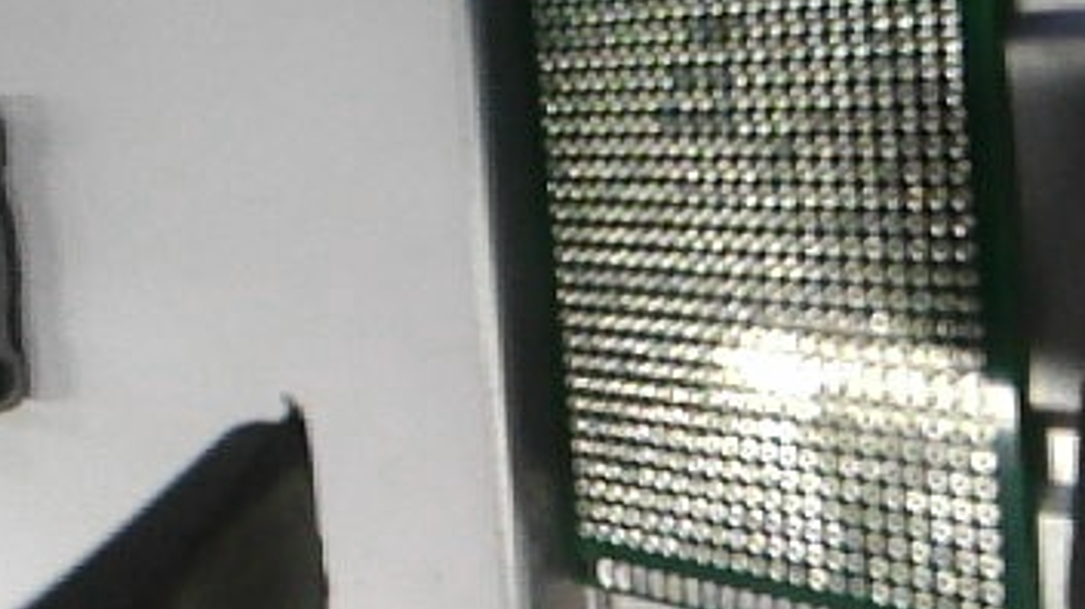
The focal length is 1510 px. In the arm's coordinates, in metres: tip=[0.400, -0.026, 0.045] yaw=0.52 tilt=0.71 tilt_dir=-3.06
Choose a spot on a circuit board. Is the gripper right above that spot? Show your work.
Circuit board: at (779, 155)
Going straight down, the gripper lands at: (938, 410)
Offset right in the image ≈ -0.017 m
Offset up in the image ≈ 0.024 m
Image right, in the arm's axes = (cos(yaw), sin(yaw)) = (cos(0.52), sin(0.52)) = (0.868, 0.497)
Image up, in the arm's axes = (-sin(yaw), cos(yaw)) = (-0.497, 0.868)
Move = offset right · image right + offset up · image up = -0.017 · (0.868, 0.497) + 0.024 · (-0.497, 0.868) = (-0.027, 0.012) m
Target = tip + move = (0.400, -0.026) + (-0.027, 0.012) = (0.373, -0.014) m
Distance to move = √((-0.027)² + 0.012²) = 0.030 m
Lined up (within 0.02 m)? 0.030 ≥ 0.02, so no
